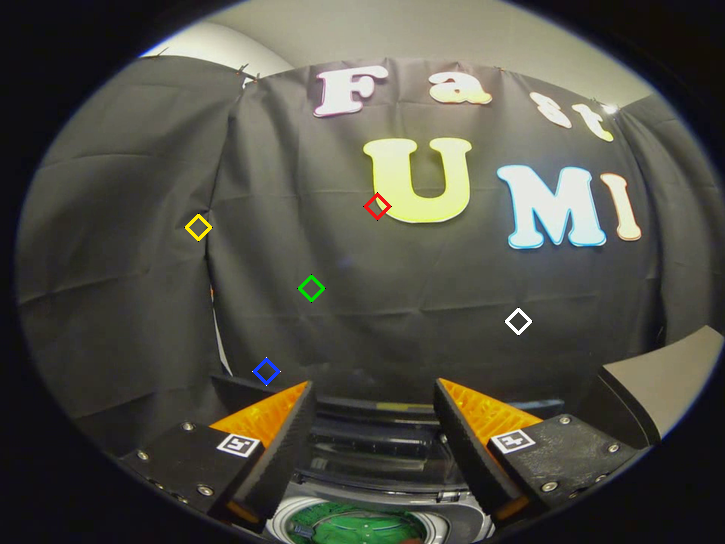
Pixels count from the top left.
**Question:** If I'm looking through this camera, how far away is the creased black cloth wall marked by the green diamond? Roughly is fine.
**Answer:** 68cm

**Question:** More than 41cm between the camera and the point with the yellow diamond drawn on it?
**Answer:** yep

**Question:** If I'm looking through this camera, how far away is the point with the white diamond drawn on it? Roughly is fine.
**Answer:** 61cm

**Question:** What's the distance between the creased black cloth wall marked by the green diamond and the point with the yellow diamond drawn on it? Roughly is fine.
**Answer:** 40cm

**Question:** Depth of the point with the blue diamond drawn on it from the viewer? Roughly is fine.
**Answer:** 65cm

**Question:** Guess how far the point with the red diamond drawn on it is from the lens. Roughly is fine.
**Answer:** 68cm

